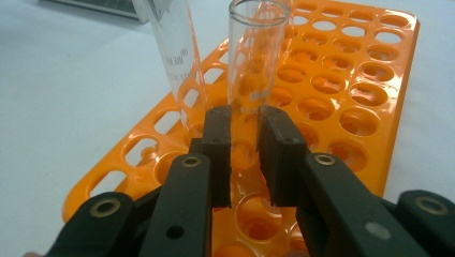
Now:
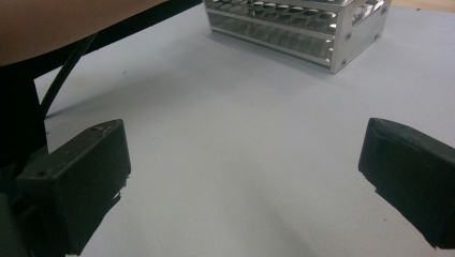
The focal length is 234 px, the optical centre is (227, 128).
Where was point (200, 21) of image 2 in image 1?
out of view
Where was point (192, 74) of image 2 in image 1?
[11, 40]
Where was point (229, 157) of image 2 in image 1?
[39, 100]
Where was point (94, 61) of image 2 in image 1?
out of view
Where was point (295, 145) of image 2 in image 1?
[99, 79]
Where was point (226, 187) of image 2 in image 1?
[33, 121]
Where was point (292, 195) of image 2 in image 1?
[88, 112]
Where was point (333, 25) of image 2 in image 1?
out of view
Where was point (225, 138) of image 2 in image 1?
[38, 86]
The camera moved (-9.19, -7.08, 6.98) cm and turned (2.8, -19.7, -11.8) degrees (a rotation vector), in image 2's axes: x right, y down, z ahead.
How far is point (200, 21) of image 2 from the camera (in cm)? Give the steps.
In image 1: out of view, so can't triangulate
Estimated depth: about 45.5 cm
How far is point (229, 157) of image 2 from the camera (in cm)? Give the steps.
In image 1: (39, 100)
Lens distortion: small
Corrected for the turn = (39, 100) rotated by (-2.8, 19.7, 11.8) degrees = (153, 92)
Shift in x = 153 - 229 = -76 px
Pixels from centre = 153 - 227 = -74 px
Depth = (focal length * move right - pixels from centre * move ahead) / shift = (234 * (-9.19) - (-74) * 6.98) / (-76) = (-2150.46 - (-516.52)) / (-76) = -1633.94 / (-76) = 21.5 cm
